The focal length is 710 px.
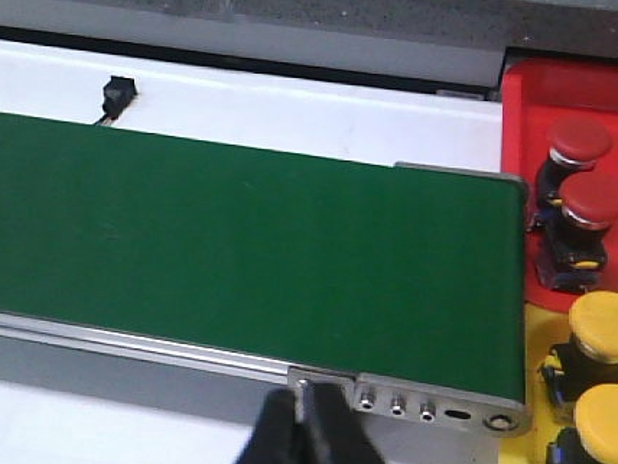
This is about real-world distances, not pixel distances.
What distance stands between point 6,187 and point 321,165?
186 mm

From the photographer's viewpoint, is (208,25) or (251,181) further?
(208,25)

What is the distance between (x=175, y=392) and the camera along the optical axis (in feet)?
1.323

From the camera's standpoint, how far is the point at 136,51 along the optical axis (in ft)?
2.081

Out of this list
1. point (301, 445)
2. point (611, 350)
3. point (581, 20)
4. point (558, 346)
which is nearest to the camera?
point (301, 445)

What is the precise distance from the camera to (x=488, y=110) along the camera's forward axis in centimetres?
58.0

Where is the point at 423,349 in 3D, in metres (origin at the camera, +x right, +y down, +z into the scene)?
(0.055, 0.056, 0.341)

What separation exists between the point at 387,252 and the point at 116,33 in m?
0.370

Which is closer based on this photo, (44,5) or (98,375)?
(98,375)

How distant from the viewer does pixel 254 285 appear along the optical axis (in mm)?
368

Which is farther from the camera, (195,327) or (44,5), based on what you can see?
(44,5)

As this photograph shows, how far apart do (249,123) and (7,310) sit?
26.9cm

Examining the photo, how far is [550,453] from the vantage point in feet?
1.152

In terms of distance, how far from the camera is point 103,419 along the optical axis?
39.1 cm

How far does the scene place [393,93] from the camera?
1.960 ft

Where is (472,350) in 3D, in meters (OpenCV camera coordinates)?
(0.078, 0.057, 0.340)

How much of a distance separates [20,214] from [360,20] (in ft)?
0.974

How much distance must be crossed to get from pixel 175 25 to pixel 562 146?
1.110ft

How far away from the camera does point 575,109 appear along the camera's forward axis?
575 mm

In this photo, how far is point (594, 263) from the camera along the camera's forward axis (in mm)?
414

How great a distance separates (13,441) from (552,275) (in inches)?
12.67

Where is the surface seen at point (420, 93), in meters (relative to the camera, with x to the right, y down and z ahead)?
(0.094, -0.117, 0.604)

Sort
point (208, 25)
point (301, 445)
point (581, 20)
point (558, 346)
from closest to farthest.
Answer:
point (301, 445) < point (558, 346) < point (581, 20) < point (208, 25)
